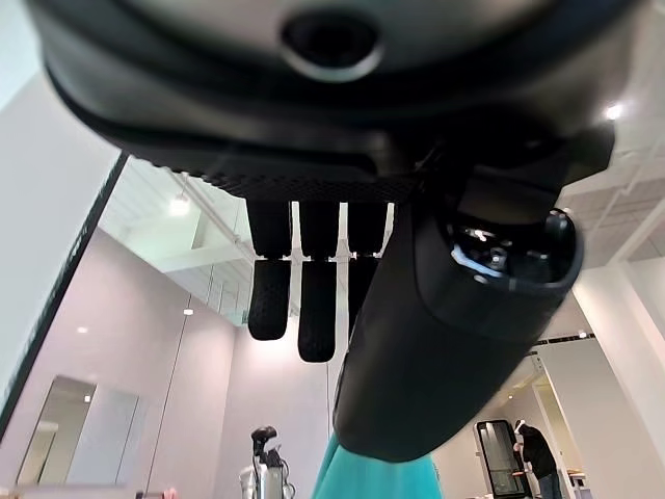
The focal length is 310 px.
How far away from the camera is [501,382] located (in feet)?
0.211

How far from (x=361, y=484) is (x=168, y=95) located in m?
0.119

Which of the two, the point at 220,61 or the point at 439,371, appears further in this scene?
the point at 439,371

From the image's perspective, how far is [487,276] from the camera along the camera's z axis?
0.052 m

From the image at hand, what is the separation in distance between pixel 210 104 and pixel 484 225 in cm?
4.9

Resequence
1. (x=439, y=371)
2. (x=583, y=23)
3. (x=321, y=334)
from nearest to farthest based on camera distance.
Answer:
(x=583, y=23), (x=439, y=371), (x=321, y=334)

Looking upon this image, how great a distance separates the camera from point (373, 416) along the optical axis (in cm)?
7.6

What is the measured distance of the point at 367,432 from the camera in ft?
0.262

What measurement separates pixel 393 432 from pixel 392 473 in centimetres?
4.1

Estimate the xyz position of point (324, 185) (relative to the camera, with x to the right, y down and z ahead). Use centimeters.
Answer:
(-0.5, -1.7, 6.9)

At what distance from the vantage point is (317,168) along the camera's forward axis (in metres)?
0.055

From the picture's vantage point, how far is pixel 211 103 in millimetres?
46

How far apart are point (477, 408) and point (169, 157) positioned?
78 millimetres

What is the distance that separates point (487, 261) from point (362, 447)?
63 mm

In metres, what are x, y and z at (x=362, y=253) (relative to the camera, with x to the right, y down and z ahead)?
(0.007, -0.004, 0.139)

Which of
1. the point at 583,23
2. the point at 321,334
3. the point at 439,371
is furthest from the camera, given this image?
the point at 321,334

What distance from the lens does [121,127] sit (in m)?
0.049

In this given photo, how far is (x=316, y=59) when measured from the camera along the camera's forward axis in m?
0.043

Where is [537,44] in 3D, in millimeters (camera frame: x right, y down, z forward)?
(25, -29, 41)

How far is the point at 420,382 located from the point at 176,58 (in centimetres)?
6.9

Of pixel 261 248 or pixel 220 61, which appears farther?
pixel 261 248

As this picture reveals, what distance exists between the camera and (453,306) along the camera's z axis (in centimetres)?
5.4

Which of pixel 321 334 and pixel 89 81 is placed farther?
pixel 321 334
